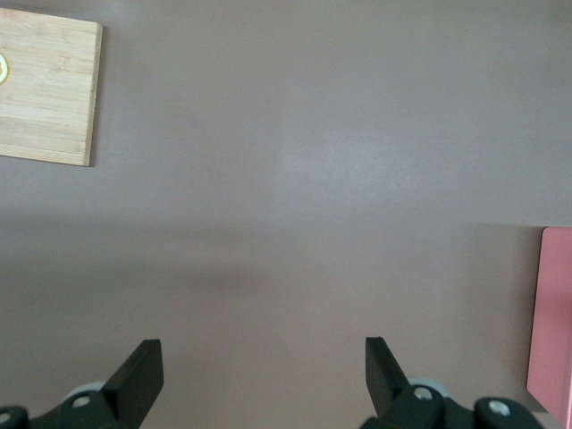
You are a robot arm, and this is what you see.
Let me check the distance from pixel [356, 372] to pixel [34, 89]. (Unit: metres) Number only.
0.733
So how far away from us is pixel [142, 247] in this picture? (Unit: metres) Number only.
0.603
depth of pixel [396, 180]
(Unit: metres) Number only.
0.594
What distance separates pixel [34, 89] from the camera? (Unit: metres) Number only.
0.568
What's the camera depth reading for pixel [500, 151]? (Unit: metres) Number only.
0.589
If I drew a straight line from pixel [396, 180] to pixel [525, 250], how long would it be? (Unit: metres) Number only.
0.262
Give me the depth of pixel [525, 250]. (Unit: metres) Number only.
0.601
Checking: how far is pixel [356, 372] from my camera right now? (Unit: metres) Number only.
0.618
